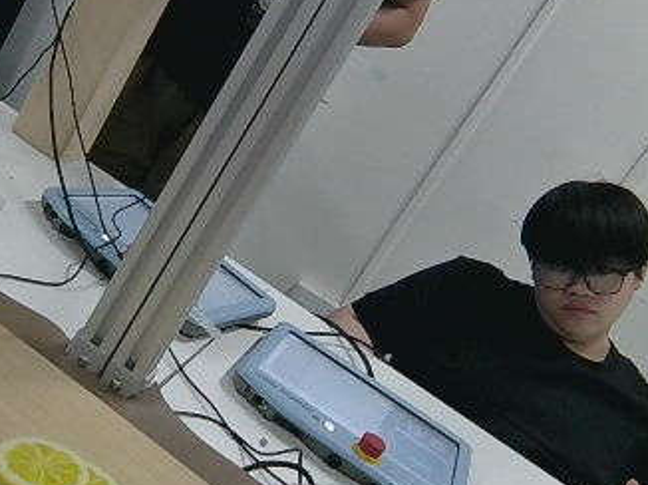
Q1. Which is further off, the surface at (110, 330) or the surface at (364, 338)?
(a) the surface at (364, 338) (b) the surface at (110, 330)
A1. a

Q2. At what distance from the camera does the surface at (400, 148) appear?
(a) 2.57 meters (b) 4.03 meters
A2. a

Q3. What depth does the camera see the surface at (571, 358) at?
(a) 1.57 meters (b) 3.08 meters
A3. a

Q4. Find the distance between the surface at (571, 358) and the surface at (364, 338).
(a) 0.09 meters (b) 0.22 meters (c) 0.14 meters (d) 0.34 meters
A4. d

Q5. depth of the surface at (535, 408)
(a) 2.45 meters (b) 1.52 meters
A5. b

Q6. So how far away from us is the surface at (593, 422) in this picture?
(a) 2.95 meters (b) 1.54 meters (c) 5.65 meters (d) 0.80 meters
A6. b

Q7. How much is the distance from the surface at (408, 207) to the surface at (535, 408)?
(a) 4.59 meters (b) 1.12 meters (c) 9.29 meters (d) 2.27 meters
A7. b

